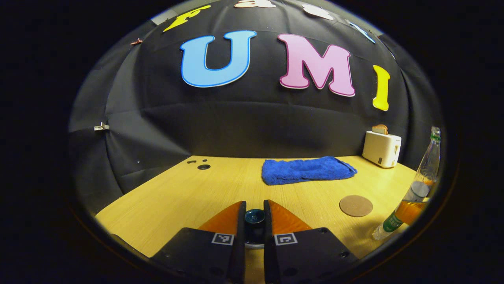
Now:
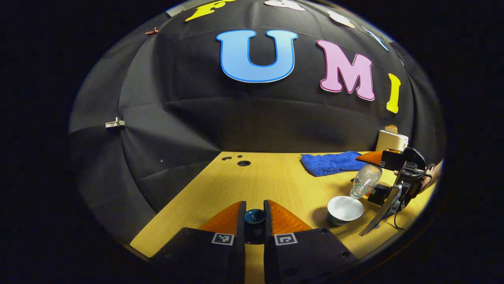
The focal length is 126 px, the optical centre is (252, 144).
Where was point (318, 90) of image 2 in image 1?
[278, 88]
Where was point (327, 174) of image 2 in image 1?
[283, 183]
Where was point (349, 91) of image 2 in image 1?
[319, 87]
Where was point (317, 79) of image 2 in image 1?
[277, 76]
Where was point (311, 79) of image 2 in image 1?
[270, 76]
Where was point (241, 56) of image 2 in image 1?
[198, 62]
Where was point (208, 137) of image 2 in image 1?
[178, 141]
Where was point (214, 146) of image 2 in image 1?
[184, 150]
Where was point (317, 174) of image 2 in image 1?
[270, 182]
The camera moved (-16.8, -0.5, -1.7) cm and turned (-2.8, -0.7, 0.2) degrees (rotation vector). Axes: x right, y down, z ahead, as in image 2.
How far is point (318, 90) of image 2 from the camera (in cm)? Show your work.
Same point in image 1: (278, 88)
Lens distortion: too large to triangulate
Estimated depth ≈ 42.5 cm
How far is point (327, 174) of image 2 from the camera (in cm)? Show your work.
Same point in image 1: (283, 183)
Lens distortion: too large to triangulate
Estimated depth ≈ 38.2 cm
